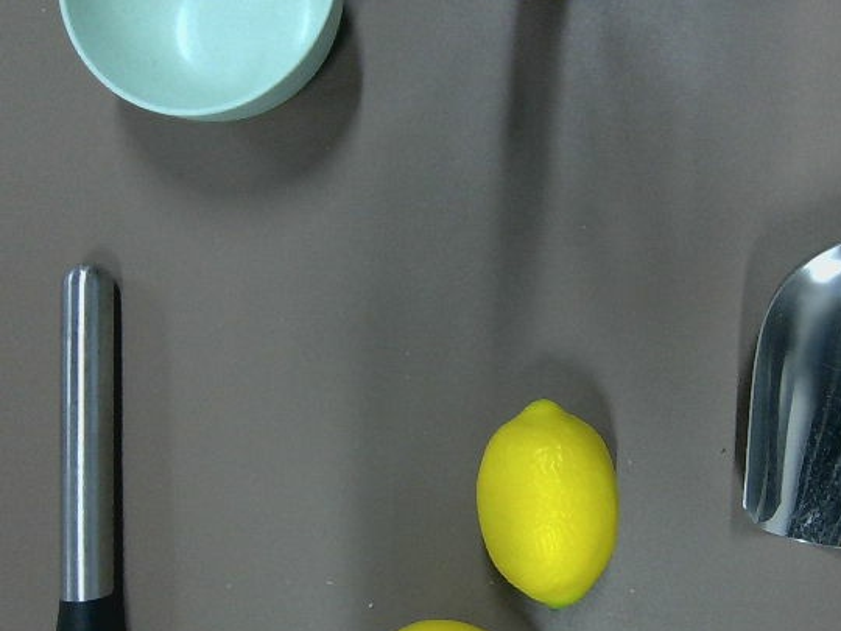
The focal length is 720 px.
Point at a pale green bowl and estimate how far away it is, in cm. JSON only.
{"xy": [195, 53], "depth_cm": 37.7}
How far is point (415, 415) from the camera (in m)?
0.371
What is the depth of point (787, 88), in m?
0.351
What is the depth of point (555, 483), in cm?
30.6
